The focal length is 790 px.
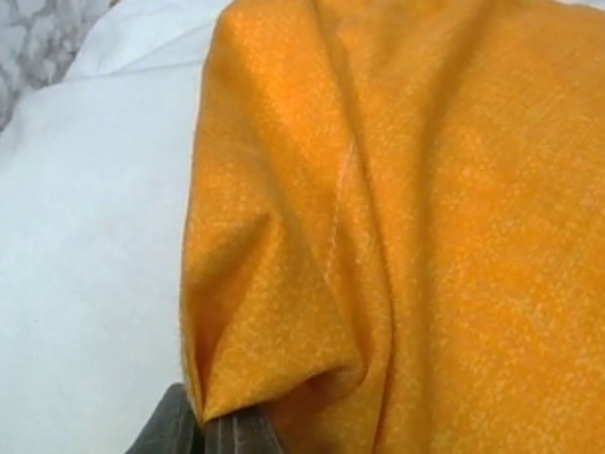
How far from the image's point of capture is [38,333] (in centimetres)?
18.7

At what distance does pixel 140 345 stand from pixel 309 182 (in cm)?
5.4

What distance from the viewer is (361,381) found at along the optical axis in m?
0.150

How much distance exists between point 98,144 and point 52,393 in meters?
0.069

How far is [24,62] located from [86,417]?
560mm

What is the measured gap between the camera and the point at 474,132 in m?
0.191

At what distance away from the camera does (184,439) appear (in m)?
0.109

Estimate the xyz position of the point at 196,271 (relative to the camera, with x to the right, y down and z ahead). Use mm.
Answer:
(-18, 8, 133)

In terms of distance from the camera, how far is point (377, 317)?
0.514 ft

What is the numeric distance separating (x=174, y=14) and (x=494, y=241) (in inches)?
5.94

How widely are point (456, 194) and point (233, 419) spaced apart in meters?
0.085

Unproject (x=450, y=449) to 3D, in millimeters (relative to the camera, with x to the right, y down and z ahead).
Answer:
(29, 43, 150)

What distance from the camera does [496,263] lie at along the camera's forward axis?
0.561 feet

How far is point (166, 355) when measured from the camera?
0.573 ft

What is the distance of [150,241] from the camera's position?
18.8 cm

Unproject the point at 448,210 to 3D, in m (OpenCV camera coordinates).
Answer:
(0.032, -0.003, 0.178)

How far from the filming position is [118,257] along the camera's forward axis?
189 millimetres
